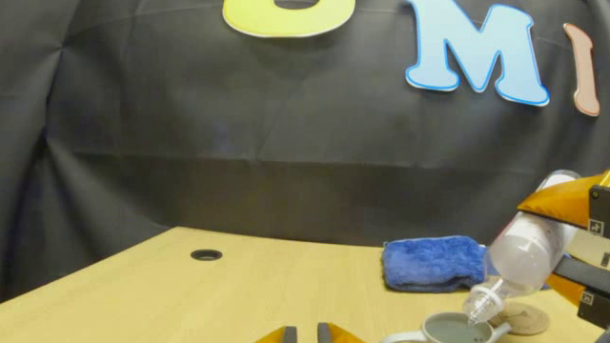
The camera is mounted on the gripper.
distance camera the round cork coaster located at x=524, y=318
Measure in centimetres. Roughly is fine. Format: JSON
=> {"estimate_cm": 27}
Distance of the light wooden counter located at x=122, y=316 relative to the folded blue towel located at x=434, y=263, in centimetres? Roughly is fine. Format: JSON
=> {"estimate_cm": 45}
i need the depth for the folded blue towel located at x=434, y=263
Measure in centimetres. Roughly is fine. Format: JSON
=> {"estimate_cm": 43}
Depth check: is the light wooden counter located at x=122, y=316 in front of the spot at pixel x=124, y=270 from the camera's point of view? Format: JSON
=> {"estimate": true}
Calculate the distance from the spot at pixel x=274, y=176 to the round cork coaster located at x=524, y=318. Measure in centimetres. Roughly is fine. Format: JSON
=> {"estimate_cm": 53}
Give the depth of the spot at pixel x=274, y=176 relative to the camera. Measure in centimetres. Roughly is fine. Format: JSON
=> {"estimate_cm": 62}
